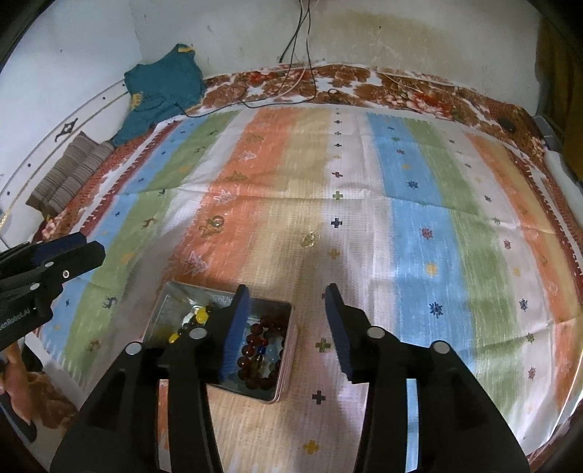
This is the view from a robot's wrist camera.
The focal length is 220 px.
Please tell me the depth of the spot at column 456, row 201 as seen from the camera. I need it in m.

It's about 0.324 m away.

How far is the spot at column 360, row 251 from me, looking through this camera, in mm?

Somewhere near 284 mm.

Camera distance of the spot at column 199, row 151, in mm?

Close to 485 mm.

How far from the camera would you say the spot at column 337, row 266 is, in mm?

I'd say 274 mm.

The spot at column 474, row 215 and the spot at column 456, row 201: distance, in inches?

Roughly 1.7 in.

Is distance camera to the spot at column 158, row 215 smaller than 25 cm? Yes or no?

No

